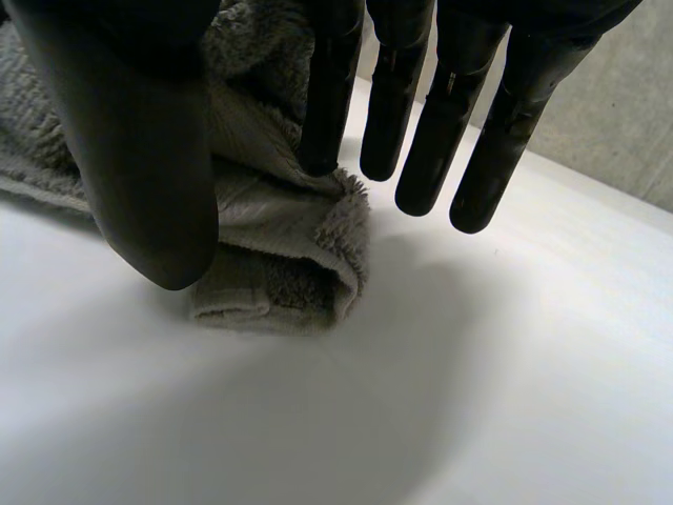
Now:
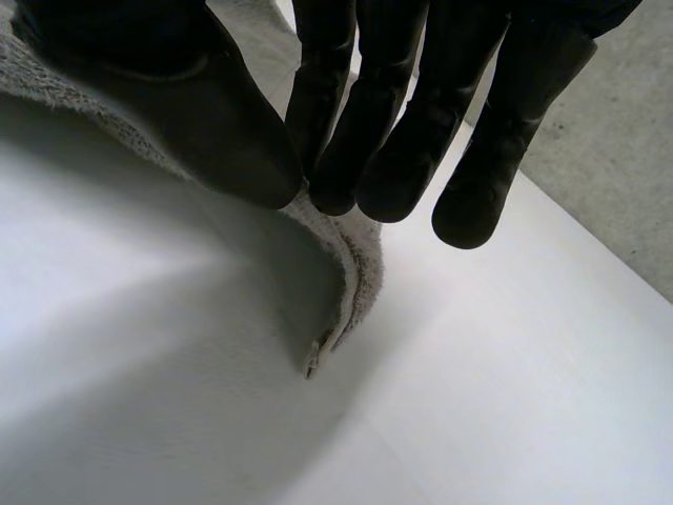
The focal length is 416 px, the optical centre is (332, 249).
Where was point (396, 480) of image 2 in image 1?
out of view
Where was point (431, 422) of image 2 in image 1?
out of view
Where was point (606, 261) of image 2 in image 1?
out of view
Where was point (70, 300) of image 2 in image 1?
out of view
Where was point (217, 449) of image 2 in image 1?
out of view
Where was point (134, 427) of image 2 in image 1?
out of view
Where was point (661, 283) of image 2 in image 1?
out of view
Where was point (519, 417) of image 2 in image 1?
out of view
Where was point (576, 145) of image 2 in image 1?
out of view
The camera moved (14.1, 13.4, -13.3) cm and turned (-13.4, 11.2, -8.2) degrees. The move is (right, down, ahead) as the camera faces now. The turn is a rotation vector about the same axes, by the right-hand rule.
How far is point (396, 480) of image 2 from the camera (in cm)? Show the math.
Same point in image 1: out of view, so can't triangulate
Depth ~ 15.4 cm
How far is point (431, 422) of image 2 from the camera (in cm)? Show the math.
Same point in image 1: out of view, so can't triangulate
Depth ~ 18.2 cm
